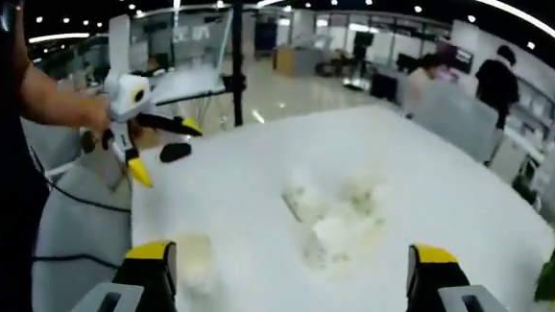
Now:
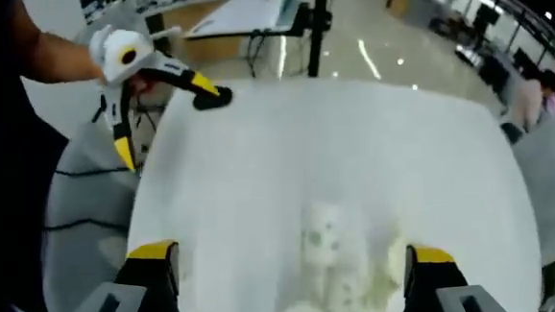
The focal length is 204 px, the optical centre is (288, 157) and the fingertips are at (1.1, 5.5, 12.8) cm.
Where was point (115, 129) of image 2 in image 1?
[126, 153]
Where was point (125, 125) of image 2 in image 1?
[134, 150]
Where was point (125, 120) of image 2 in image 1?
[134, 146]
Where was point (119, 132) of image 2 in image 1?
[130, 155]
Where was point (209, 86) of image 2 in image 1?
[197, 127]
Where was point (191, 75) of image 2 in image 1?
[181, 119]
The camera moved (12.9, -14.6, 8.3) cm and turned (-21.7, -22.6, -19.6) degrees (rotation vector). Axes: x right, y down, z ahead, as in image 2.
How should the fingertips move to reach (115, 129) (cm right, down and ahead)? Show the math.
Match in image 1: (126, 153)
Lens distortion: too large to triangulate
Depth ~ 19.3 cm
Right of the camera ~ -22.6 cm
Down from the camera ~ -3.6 cm
From the fingertips = (right, down, depth) - fingertips = (-22.6, -3.6, 19.3) - (1.1, 5.5, 12.8) = (-23.7, -9.1, 6.5) cm
Between the fingers? no
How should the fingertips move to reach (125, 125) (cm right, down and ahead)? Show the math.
Match in image 1: (134, 150)
Lens distortion: too large to triangulate
Depth ~ 20.3 cm
Right of the camera ~ -21.6 cm
Down from the camera ~ -4.2 cm
From the fingertips = (right, down, depth) - fingertips = (-21.6, -4.2, 20.3) - (1.1, 5.5, 12.8) = (-22.7, -9.7, 7.5) cm
Between the fingers? no
